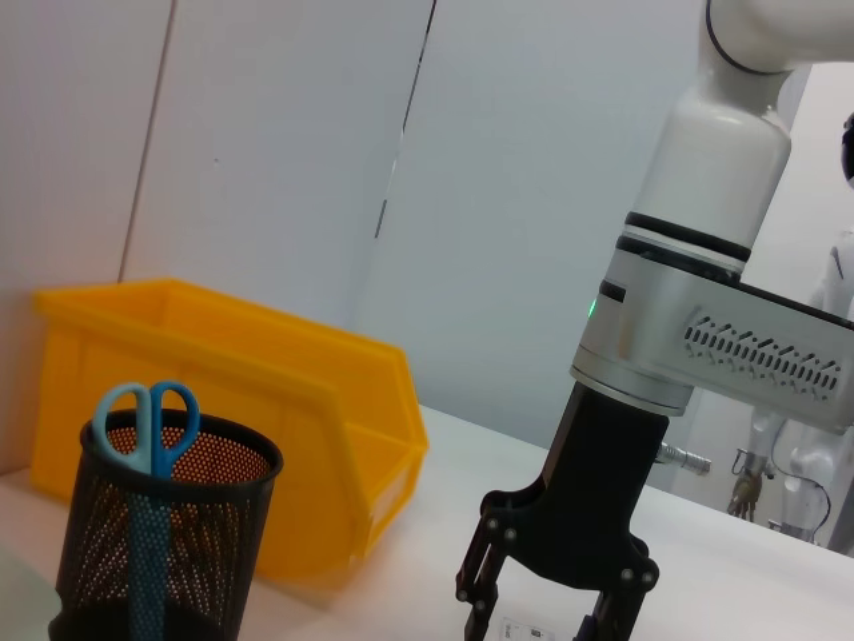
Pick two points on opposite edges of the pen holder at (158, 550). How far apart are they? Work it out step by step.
Real span: about 7.5 cm
Opposite edges: (69, 517), (258, 549)
Span in the image = sqrt((258 - 69)^2 + (549 - 517)^2) = 192 px
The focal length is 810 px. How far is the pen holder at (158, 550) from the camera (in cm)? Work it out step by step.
Distance from the camera = focal length * real span / span in the image = 810 * 7.5 / 192 = 31.6 cm
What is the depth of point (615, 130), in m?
0.859
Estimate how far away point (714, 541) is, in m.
0.690
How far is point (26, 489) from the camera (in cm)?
48.5
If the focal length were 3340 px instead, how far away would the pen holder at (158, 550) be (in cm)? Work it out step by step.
Distance from the camera = focal length * real span / span in the image = 3340 * 7.5 / 192 = 130.5 cm
